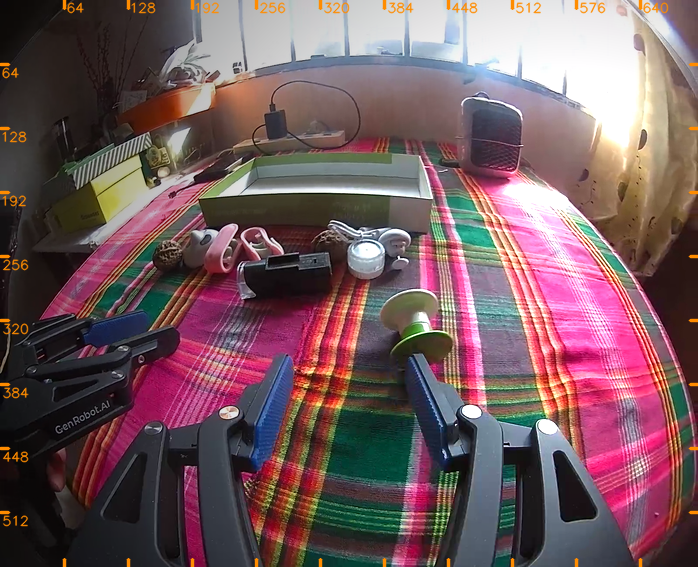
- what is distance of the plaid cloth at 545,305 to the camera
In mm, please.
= 167
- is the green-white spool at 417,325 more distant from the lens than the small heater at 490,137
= no
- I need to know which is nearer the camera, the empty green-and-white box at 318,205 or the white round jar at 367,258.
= white round jar
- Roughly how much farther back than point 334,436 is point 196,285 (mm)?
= 86
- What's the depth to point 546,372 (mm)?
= 128
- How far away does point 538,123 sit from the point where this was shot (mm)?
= 438
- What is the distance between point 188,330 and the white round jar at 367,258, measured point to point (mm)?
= 138
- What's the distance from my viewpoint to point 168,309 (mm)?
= 183
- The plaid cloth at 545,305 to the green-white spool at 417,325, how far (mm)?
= 123
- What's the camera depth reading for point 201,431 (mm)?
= 62
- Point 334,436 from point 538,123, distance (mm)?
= 759
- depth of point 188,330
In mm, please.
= 166
